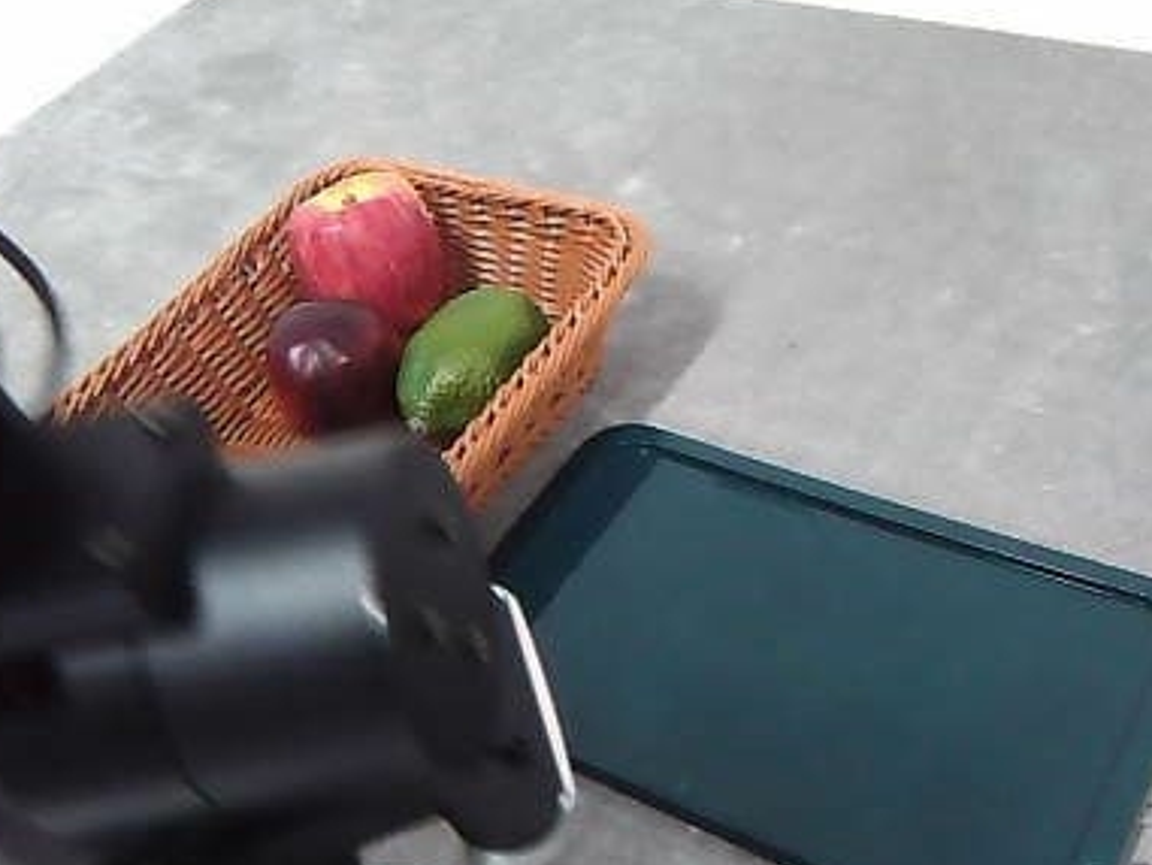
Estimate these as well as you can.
in the picture, is the green fruit at 485,331 down or up relative to the dark tray at 923,709? Format: JSON
Answer: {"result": "up"}
With the green fruit at 485,331 as reference, answer right or left: where is the dark tray at 923,709 in the image? Format: JSON
Answer: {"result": "right"}
Toward the dark tray at 923,709, does the basket at 572,255 need to move up or down in the image? Format: JSON
Answer: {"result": "down"}
